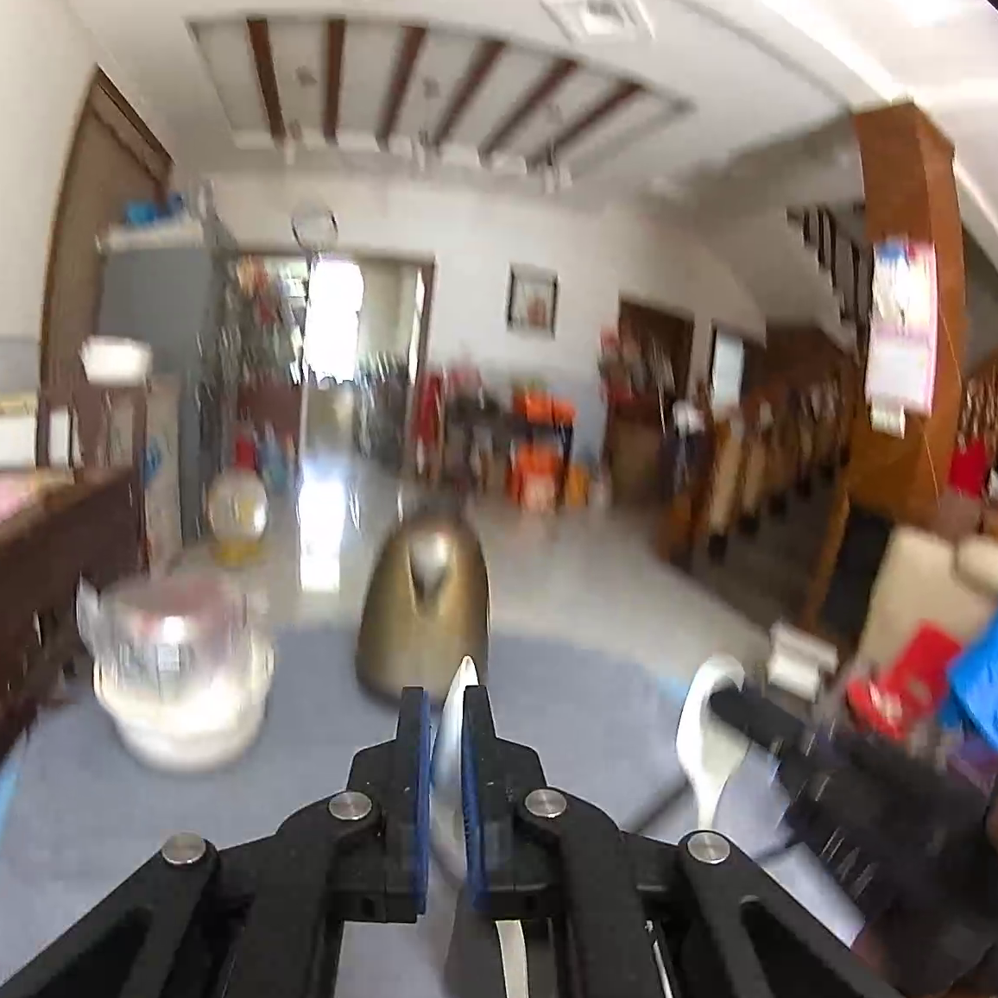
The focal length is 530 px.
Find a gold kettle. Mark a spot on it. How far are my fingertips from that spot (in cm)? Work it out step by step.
Where the fingertips would meet: at (434, 704), depth ≈ 13.1 cm
Gold kettle: at (424, 616), depth ≈ 53.3 cm
Forward = object depth − fingertip depth = 53.3 − 13.1 = 40.2 cm
Right of the fingertips ≈ -1.1 cm
Down from the fingertips ≈ 1.7 cm
Straight-line distance = √(forward² + right² + down²) = √(40.2² + (-1.1)² + 1.7²) = 40.3 cm
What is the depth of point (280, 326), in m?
4.013
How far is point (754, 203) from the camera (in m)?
3.159
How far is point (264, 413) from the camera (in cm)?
421.2
